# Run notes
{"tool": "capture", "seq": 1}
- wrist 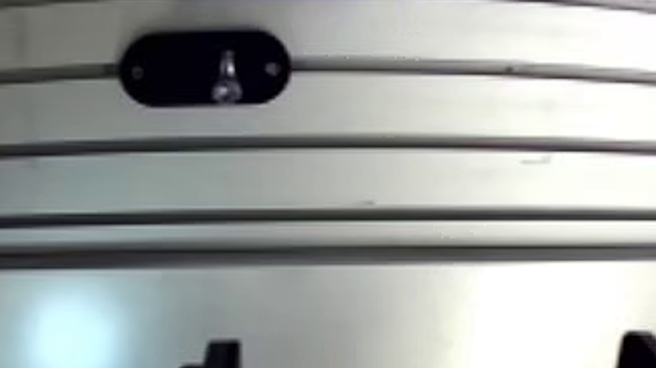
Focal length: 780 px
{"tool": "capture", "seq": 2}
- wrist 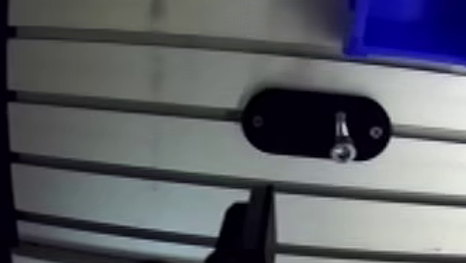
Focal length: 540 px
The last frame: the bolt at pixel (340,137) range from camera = 34.2 centimetres
